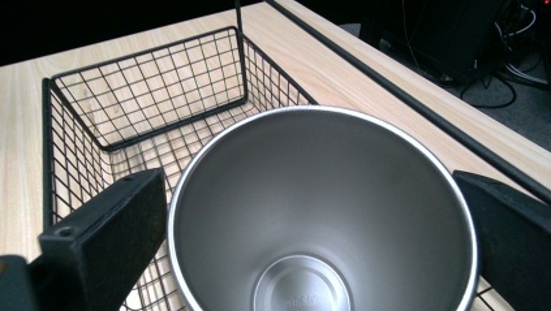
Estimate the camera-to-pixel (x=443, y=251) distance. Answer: 86 millimetres
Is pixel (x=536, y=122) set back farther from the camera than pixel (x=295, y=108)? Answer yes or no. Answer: yes
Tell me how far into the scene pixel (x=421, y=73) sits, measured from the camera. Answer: 1388 millimetres
